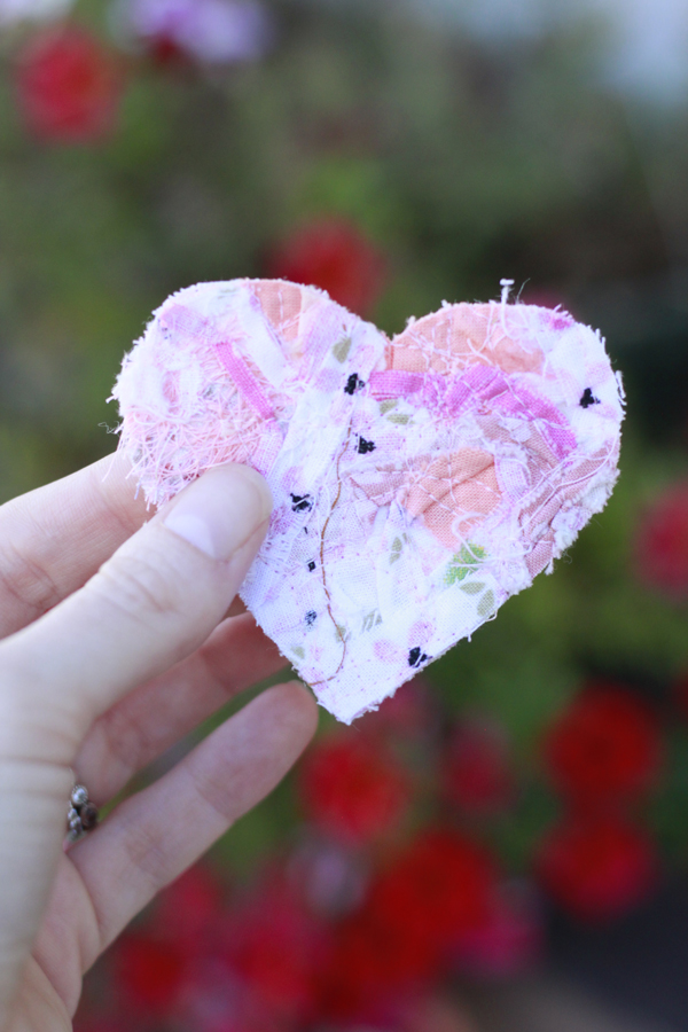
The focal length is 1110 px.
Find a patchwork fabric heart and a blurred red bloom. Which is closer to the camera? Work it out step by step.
Patchwork fabric heart: pixel (378, 462), depth ≈ 18.7 cm
Blurred red bloom: pixel (409, 920), depth ≈ 25.9 cm
Depths: 18.7 < 25.9
Answer: patchwork fabric heart
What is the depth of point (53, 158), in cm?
33.7
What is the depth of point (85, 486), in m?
0.206
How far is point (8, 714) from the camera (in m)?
0.159
